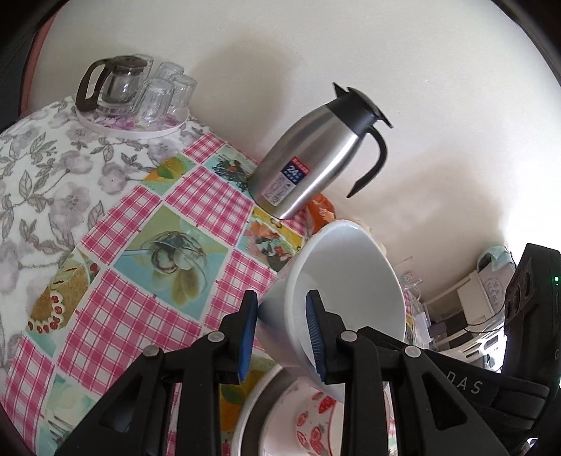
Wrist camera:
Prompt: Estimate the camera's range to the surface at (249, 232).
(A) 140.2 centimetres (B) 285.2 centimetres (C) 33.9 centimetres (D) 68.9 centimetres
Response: C

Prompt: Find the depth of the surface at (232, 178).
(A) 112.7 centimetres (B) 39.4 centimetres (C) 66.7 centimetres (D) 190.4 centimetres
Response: B

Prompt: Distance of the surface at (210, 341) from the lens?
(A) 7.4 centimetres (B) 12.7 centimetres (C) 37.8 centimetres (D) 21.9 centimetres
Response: A

